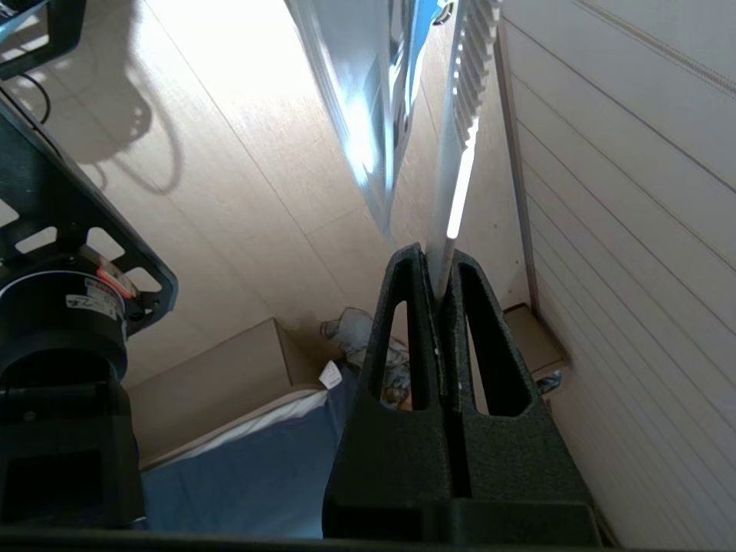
The vector from the surface at column 585, row 188 to the surface at column 290, row 264 has a length of 0.75 metres.
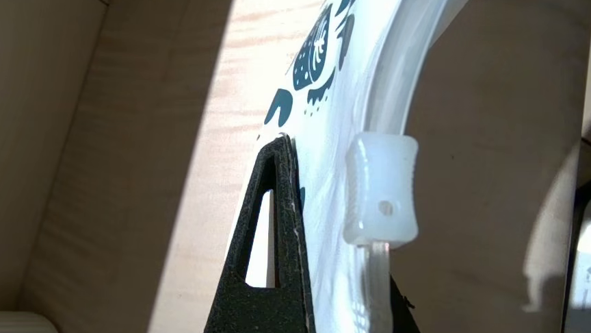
The vector from the surface at column 477, row 190 to the surface at column 514, row 324 has a length of 0.06 metres.
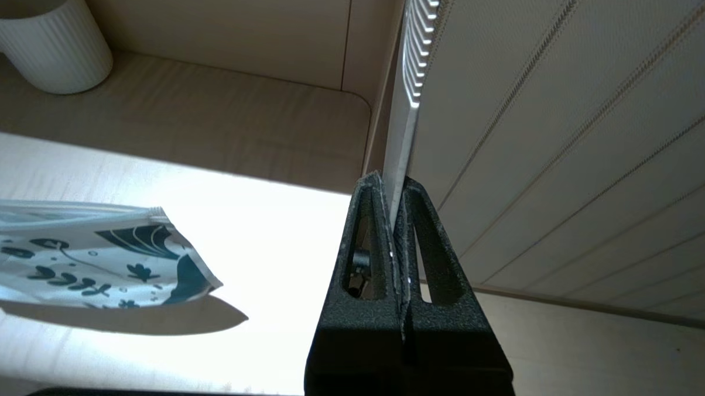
The vector from the surface at column 630, row 196 to the surface at column 191, row 152 has a length of 0.68 metres.
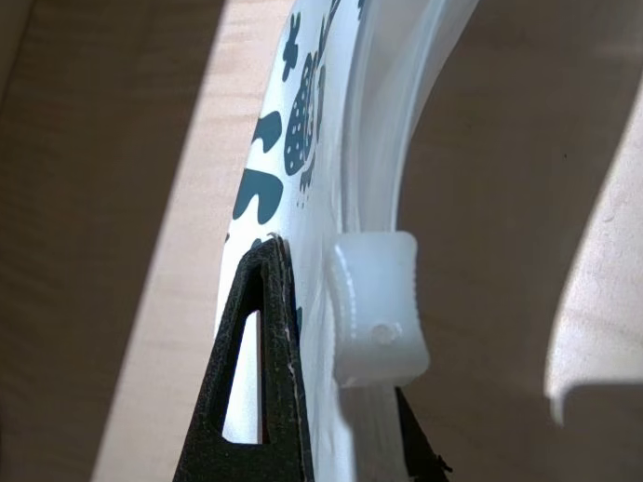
The vector from the surface at column 123, row 432 to the surface at column 497, row 309 has a length of 0.17 metres.
